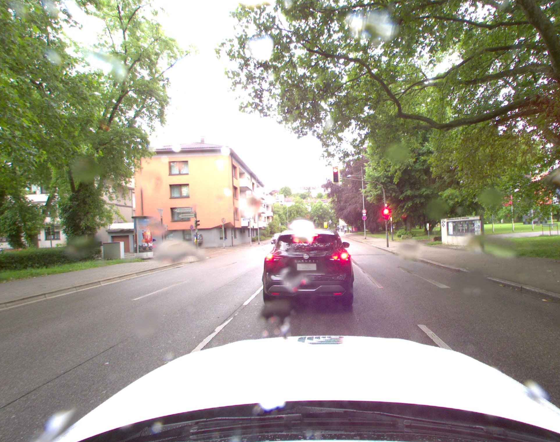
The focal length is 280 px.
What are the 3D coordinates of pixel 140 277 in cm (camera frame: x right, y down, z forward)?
(-577, 236, 1268)

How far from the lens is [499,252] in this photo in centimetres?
1136

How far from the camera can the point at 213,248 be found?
34.6 metres

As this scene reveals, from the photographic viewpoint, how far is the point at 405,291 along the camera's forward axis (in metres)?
6.65

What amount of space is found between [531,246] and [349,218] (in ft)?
154

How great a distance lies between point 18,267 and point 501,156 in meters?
26.5

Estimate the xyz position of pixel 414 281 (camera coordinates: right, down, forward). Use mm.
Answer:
(3933, 1758, 7733)

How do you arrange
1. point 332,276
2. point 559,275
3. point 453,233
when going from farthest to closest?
point 453,233
point 559,275
point 332,276

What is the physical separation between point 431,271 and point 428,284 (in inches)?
120

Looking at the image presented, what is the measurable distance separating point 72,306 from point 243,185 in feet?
111

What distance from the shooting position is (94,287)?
424 inches

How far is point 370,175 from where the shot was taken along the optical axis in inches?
1249

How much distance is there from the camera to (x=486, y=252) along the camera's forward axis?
12.2 meters

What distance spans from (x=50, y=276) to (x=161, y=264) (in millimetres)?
4595

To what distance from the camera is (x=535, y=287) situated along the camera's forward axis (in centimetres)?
580

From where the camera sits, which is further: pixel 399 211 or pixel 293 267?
pixel 399 211

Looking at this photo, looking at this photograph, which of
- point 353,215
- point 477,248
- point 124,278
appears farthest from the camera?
point 353,215

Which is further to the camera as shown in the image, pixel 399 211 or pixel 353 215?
pixel 353 215

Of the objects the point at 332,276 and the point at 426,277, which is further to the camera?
the point at 426,277

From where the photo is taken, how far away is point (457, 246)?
1563 centimetres

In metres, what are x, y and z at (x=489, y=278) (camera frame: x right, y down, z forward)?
(6.09, 1.66, 7.41)

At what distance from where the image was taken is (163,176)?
118 feet

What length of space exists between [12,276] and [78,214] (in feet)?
23.7
